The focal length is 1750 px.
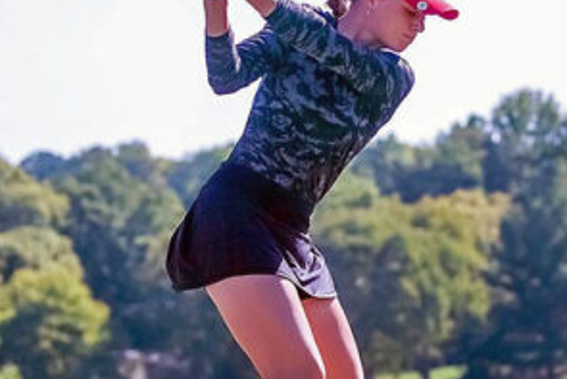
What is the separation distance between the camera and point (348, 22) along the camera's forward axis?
7.82 m

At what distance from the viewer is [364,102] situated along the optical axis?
7648 mm

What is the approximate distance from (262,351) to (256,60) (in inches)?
48.9

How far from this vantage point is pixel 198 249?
7.56m

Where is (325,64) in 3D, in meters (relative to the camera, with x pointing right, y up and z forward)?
(0.18, 0.53, 7.40)

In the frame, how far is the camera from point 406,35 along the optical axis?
782cm

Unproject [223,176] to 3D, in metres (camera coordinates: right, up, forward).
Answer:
(-0.26, 0.06, 7.64)

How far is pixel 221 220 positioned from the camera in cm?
751

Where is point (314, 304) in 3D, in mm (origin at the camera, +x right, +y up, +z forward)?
(140, -522, 7913)

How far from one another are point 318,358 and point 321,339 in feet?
1.32

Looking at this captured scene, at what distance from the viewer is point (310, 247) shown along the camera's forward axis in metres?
7.85

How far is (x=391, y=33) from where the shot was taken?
778 cm

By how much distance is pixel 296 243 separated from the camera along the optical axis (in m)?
7.75

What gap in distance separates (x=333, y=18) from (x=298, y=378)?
64.2 inches

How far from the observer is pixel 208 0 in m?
7.22
